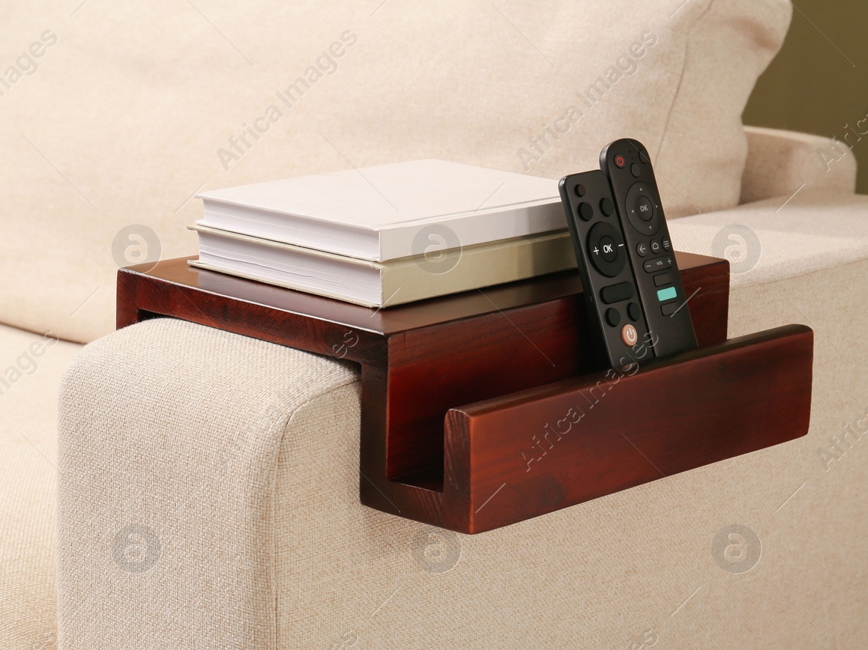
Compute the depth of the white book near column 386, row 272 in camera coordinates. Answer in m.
1.014 m

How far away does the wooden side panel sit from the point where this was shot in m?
1.045 m

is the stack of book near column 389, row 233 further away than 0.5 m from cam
yes

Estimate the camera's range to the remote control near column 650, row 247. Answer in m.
1.078 m

